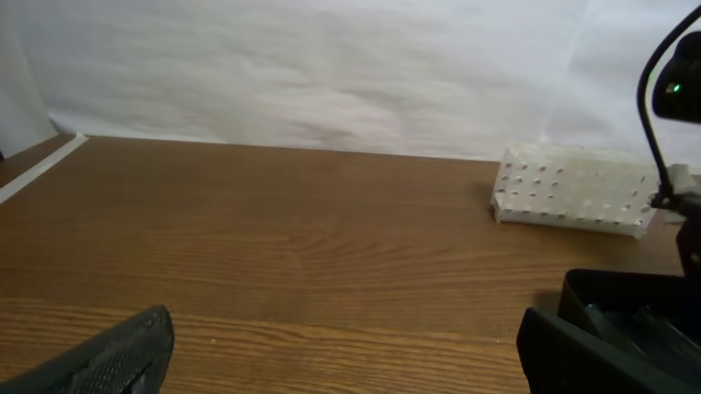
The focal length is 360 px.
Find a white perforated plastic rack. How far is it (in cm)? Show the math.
Location: (567, 186)
Edges: (571, 227), (580, 147)
Size in pixels = √((580 − 571)² + (227 − 147)²) = 81 px
Physical size ≈ 10.3 cm
Distance from the camera = focal length × physical size ÷ size in pixels = 360 × 10.3 ÷ 81 = 45.8 cm
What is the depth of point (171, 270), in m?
0.362
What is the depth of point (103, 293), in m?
0.330
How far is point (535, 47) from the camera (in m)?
0.533
